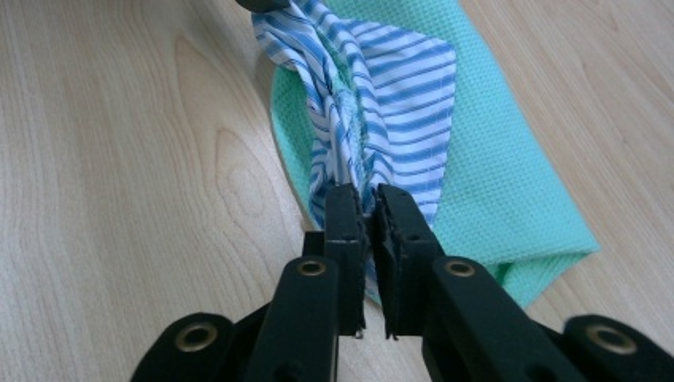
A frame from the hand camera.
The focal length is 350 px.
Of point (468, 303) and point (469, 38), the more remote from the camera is point (469, 38).
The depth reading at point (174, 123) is 6.1 in.
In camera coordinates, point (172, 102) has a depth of 6.3 in.
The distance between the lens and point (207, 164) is 6.0 in.
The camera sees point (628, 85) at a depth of 8.8 in.
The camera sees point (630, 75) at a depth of 8.9 in.
